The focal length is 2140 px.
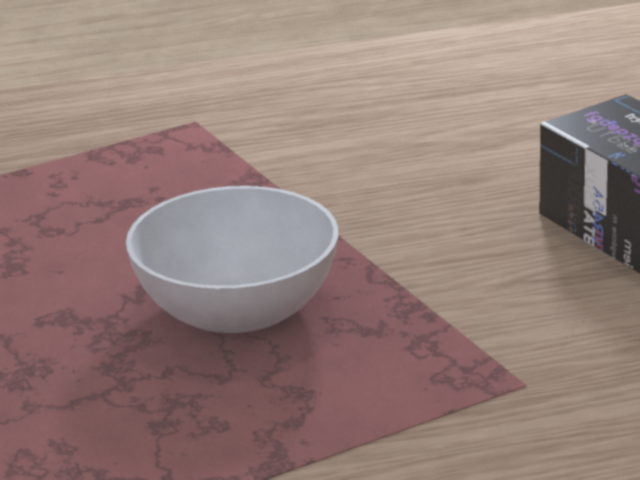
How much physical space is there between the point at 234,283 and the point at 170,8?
2095mm

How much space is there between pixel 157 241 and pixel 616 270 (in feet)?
0.957

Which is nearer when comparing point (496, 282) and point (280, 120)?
point (496, 282)

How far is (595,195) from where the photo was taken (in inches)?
53.99

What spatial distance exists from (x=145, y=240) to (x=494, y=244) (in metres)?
0.231

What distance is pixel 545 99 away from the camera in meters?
1.589

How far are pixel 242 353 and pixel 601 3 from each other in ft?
7.111

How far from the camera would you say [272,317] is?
128.3 cm

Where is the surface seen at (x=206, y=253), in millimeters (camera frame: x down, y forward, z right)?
(9, 1366, -72)

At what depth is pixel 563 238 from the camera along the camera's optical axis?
1402 mm

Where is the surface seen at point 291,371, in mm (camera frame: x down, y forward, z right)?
(78, 1270, -17)

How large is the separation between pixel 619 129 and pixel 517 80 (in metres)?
0.244

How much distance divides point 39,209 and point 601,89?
0.434m

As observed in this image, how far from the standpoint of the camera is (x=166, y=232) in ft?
4.439

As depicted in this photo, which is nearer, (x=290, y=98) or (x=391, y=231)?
(x=391, y=231)

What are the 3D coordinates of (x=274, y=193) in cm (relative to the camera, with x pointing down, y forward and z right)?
(-3.0, 136.1, -2.9)

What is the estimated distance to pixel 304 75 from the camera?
1.643 metres

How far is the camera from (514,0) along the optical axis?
11.090 ft

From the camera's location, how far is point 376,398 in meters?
1.241

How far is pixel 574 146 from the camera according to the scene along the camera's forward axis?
1.375 m

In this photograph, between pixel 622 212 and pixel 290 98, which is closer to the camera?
pixel 622 212
